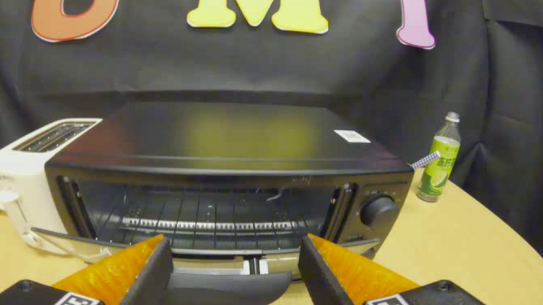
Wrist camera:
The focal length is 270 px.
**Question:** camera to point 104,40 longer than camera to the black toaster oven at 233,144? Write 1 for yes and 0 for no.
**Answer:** 1

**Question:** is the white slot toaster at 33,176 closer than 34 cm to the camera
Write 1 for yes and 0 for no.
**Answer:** 1

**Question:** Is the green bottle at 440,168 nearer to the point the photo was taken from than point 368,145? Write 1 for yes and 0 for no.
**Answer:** 0

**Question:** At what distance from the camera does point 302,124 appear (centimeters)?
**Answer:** The z-distance from the camera to point 302,124 is 31.1 cm.

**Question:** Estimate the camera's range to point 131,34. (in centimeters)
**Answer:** From where the picture was taken, point 131,34 is about 48.9 cm away.

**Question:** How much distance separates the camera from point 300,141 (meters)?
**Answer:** From where the picture was taken, point 300,141 is about 0.255 m away.

